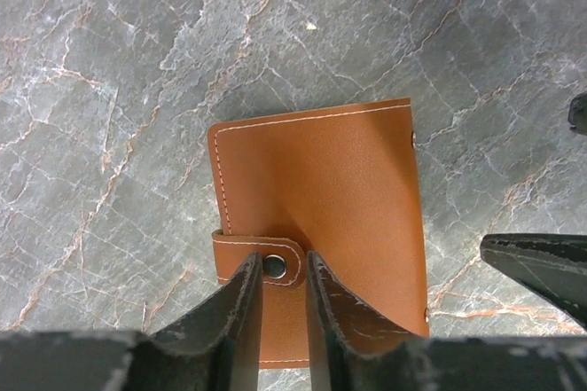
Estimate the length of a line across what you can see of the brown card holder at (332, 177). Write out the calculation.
Actual size ≈ 8.3 cm
Edges: (214, 248), (422, 225)
Size in the image = √((422 - 214)² + (248 - 225)²) = 209 px
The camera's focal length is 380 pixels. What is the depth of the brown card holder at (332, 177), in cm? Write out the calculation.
Distance = focal length × actual size / size in the image = 380 × 8.3 / 209 = 15.1 cm
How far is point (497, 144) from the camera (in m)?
0.15
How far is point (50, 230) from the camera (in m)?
0.17
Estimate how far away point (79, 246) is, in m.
0.17
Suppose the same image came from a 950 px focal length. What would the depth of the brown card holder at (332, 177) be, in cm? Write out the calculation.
Distance = focal length × actual size / size in the image = 950 × 8.3 / 209 = 37.7 cm
